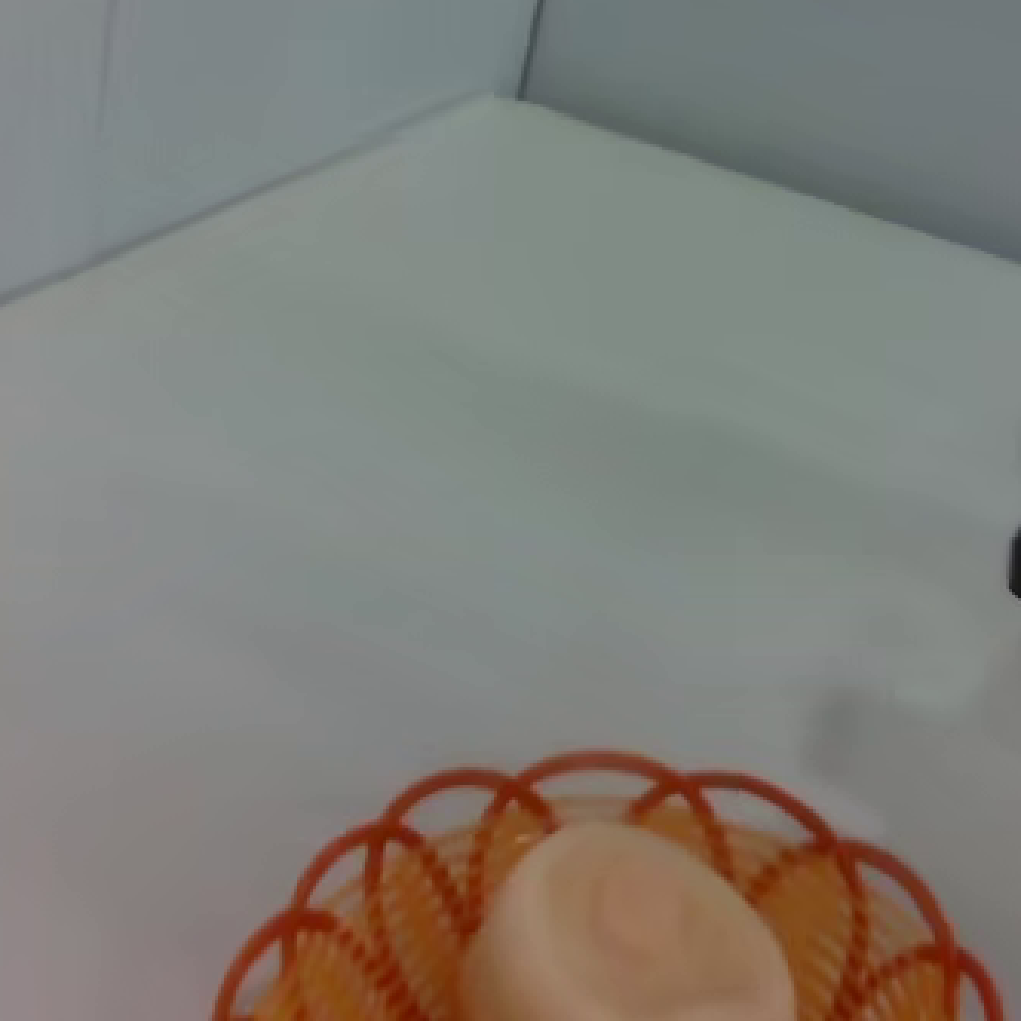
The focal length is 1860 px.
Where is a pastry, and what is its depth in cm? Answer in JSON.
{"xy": [620, 939], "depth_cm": 34.3}
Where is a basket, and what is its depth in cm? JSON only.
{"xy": [338, 927], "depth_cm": 35.0}
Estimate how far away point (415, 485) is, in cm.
59.8
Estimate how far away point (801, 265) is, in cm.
85.9
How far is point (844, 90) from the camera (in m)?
0.955
